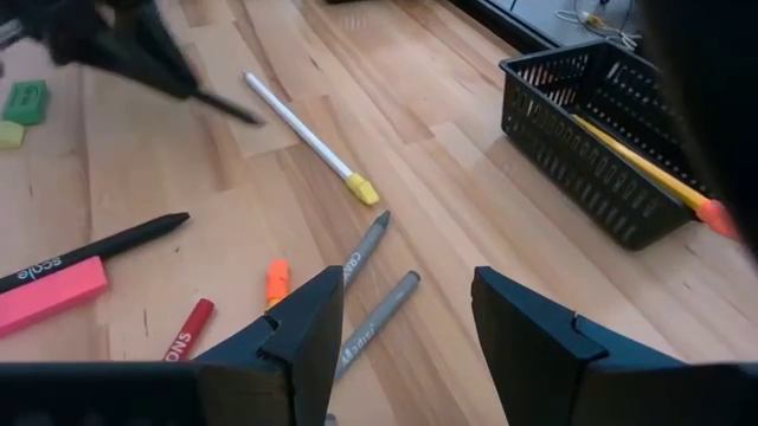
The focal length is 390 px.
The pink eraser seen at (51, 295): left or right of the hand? Left.
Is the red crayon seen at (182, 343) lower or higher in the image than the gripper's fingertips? Lower.
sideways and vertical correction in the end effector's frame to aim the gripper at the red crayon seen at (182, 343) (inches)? 3.9 in left, 2.4 in down.
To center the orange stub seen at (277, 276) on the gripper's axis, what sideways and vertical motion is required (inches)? 2.4 in left, 1.7 in down.
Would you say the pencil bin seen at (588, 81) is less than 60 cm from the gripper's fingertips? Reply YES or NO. YES.
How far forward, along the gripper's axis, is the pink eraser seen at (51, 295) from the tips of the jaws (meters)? Roughly 0.063 m.
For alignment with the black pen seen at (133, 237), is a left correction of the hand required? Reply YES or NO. YES.
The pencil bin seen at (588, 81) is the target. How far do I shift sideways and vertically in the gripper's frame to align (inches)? 6.3 in right, 1.9 in up.
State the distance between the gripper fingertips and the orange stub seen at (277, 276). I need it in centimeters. Roughly 10.9 cm.
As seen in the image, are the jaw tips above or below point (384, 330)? Above.
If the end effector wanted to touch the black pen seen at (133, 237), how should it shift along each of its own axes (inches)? 5.6 in left, 1.1 in down, 3.7 in forward.
